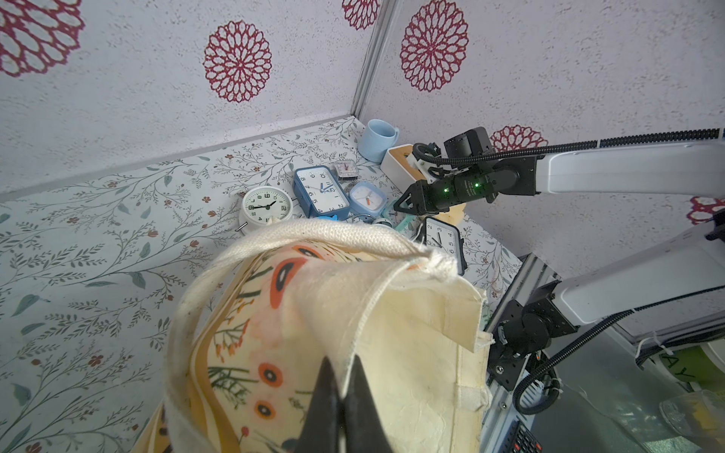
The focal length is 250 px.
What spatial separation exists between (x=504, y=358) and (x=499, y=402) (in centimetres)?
7.4

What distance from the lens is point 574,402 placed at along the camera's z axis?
49.1 centimetres

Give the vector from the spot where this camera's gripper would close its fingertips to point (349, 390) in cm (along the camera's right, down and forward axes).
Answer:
(0.1, -0.5, -2.1)

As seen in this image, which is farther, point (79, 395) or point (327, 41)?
point (327, 41)

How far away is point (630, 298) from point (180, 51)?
32.63 inches

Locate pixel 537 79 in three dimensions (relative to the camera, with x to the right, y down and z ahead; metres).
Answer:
(0.443, -0.312, 0.580)

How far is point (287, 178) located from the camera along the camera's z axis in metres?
0.634

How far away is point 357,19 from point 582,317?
0.823m

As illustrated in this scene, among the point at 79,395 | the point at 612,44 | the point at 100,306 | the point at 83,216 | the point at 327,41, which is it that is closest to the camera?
the point at 79,395

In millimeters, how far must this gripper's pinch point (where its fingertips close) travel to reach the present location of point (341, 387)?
22

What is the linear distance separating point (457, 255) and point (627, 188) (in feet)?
1.084

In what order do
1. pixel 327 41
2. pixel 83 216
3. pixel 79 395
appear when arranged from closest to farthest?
pixel 79 395 → pixel 83 216 → pixel 327 41

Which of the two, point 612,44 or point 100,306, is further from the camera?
point 612,44

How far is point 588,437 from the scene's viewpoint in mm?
459

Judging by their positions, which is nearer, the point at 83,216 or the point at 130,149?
the point at 83,216

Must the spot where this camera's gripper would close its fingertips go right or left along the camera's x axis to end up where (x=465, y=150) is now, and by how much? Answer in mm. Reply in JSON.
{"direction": "right", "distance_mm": 208}

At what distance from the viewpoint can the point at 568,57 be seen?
533 millimetres

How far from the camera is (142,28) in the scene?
1.406 feet

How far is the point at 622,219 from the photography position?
1.876ft

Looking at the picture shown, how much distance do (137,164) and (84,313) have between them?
303 millimetres

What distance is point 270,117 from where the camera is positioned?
73.6 cm

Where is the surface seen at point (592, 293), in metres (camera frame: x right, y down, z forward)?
(0.370, 0.098, 0.378)

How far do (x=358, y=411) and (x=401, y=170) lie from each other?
68.0cm

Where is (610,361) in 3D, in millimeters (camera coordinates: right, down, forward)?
(602, 292, 573)

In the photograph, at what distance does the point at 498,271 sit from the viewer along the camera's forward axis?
2.113 ft

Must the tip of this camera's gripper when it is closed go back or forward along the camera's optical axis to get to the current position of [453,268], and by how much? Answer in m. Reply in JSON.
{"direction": "forward", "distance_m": 0.048}

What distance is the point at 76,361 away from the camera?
0.332 meters
